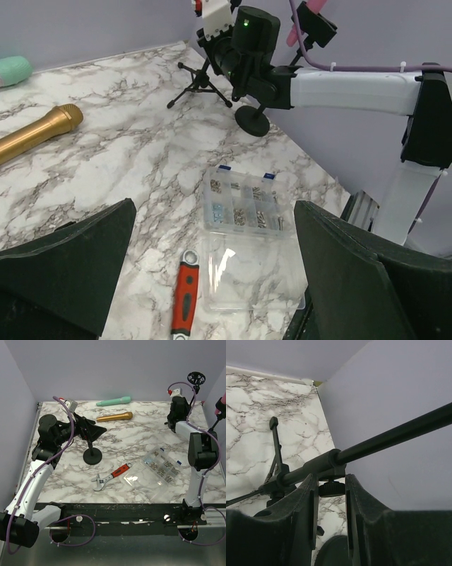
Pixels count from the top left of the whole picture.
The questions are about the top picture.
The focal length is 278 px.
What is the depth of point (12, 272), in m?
0.064
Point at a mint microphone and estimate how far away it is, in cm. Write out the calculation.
Position in the image: (14, 69)
Endpoints: (16, 56), (16, 83)
Apparent size = 83 - 56 = 27 px
Actual size ≈ 5.0 cm
Distance = focal length * actual size / apparent size = 278 * 5.0 / 27 = 51.5 cm
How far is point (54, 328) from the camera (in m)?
0.080
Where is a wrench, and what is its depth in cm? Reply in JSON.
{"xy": [185, 301], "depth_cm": 43.0}
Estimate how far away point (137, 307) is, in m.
0.409
